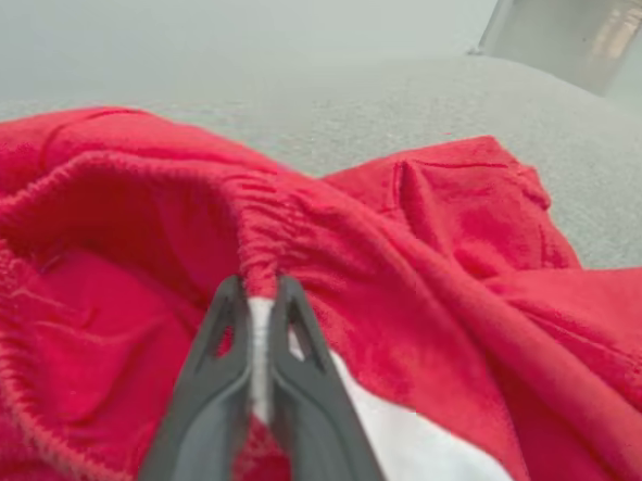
What's nearer the camera in this picture, point x=363, y=121 or point x=14, y=162?
=> point x=14, y=162
What's nearer the camera in this picture, point x=208, y=66 or point x=65, y=247?
=> point x=65, y=247
Taking depth into account, what's the distance between point x=65, y=247 and point x=311, y=99? Round it. Say it as you would aloud.
=> twenty-four centimetres
depth from camera for point x=615, y=169
Round it. Say it as you would aloud.
=> forty centimetres
